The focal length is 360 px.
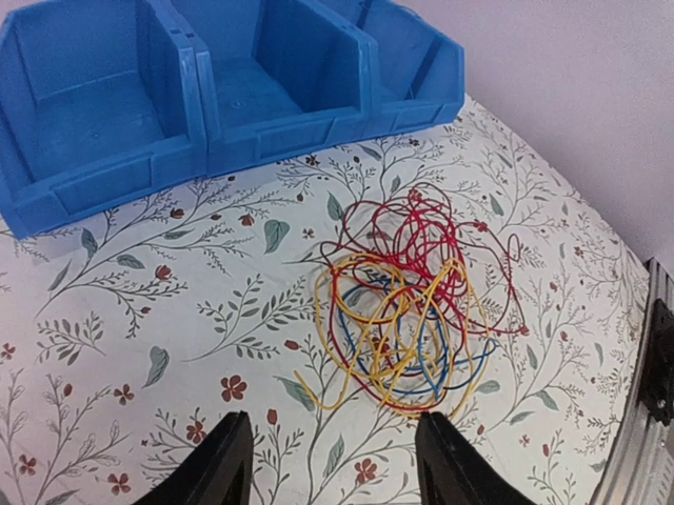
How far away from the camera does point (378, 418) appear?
0.697 feet

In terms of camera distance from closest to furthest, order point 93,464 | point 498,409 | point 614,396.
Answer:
point 93,464 → point 498,409 → point 614,396

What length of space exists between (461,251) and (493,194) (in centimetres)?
11.6

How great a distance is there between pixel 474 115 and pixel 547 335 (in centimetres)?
35.4

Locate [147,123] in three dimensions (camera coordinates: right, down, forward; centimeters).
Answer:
(-17.7, -11.8, 29.8)

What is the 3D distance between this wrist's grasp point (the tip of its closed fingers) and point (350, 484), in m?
0.128

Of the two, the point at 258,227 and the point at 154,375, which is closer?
the point at 154,375

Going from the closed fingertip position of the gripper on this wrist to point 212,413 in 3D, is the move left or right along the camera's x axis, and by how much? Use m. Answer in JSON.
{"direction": "left", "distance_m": 0.072}

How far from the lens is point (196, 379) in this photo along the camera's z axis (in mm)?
197

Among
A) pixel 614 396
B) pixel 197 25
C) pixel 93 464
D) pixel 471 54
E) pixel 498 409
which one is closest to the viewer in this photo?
pixel 93 464

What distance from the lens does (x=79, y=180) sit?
0.614ft

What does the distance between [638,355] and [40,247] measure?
24.06 inches

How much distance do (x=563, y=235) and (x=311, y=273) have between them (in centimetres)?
33.2

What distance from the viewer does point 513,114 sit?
21.39 inches

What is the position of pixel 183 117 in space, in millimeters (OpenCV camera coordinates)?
(-102, -89, 219)

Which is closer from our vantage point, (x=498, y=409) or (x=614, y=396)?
(x=498, y=409)

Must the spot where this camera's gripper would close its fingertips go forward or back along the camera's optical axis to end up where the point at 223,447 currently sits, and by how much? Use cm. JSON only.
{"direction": "back", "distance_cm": 2.3}

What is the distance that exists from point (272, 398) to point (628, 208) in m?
0.608

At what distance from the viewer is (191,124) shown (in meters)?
0.218

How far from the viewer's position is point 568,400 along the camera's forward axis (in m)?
0.253

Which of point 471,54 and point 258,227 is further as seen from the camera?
point 471,54

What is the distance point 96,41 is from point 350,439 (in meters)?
0.438

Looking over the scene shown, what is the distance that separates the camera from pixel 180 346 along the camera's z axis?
0.676 ft

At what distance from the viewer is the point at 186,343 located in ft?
0.682

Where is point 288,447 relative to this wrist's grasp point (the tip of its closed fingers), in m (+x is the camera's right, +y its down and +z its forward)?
(-0.027, 0.066, 0.095)

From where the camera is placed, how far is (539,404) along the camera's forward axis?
24.5 centimetres

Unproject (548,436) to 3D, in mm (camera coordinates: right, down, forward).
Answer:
(175, 154, 230)
